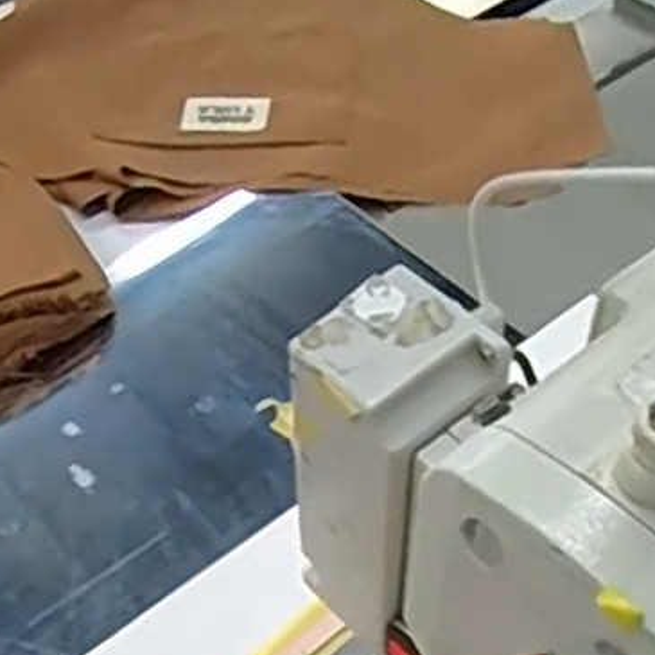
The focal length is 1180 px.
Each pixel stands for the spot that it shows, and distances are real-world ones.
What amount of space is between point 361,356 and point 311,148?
47.0 cm

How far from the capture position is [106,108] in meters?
0.790

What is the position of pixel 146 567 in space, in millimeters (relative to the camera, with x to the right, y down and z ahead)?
(-87, 115, 559)

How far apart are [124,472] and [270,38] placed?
1.294 ft

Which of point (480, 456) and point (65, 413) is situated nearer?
point (480, 456)

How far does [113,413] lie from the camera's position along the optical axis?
0.621 meters

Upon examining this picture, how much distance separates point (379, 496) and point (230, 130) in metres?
0.507

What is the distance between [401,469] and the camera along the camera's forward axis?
0.311 meters

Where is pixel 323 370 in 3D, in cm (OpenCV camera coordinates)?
(-0.1, 1.1, 31.3)

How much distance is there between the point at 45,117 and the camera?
790 mm

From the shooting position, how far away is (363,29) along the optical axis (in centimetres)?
87.0

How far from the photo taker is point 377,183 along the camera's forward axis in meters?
0.756

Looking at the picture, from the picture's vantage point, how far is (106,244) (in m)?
0.753

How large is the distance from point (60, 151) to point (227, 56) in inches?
6.16

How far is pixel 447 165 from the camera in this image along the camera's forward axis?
78.0 centimetres

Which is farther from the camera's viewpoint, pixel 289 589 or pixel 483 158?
pixel 483 158

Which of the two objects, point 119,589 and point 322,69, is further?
point 322,69

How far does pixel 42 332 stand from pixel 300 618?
21.9 centimetres

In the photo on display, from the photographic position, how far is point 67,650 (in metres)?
0.531

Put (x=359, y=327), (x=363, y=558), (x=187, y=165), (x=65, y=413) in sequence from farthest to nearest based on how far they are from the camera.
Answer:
(x=187, y=165) > (x=65, y=413) > (x=363, y=558) > (x=359, y=327)

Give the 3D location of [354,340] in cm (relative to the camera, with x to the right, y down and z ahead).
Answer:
(0.7, 0.3, 32.1)

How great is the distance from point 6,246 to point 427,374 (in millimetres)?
410

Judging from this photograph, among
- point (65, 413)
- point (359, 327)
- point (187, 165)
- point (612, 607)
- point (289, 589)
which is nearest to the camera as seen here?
point (612, 607)
